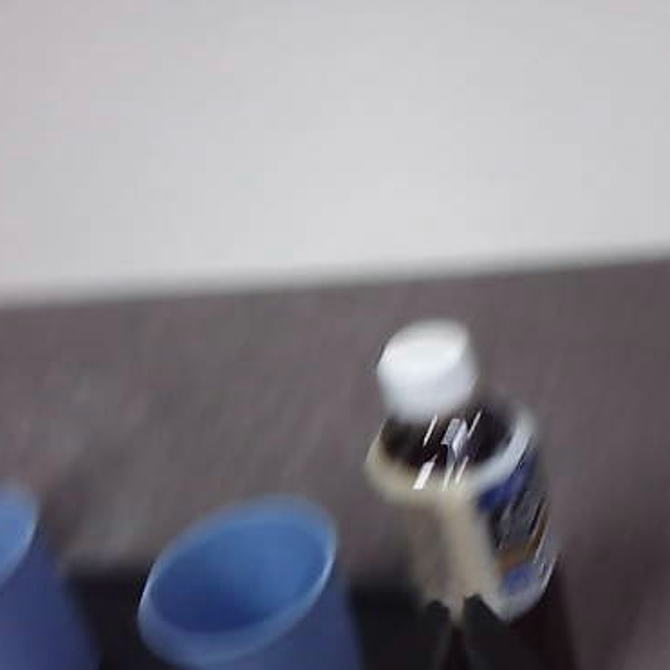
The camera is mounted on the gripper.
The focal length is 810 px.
- How far must the end effector move forward until its tips are level with the dark bottle at <461, 470>?
- 14.3 centimetres
- Q: lateral offset of the dark bottle at <461, 470> from the end effector's fingertips.
- right 0.3 centimetres
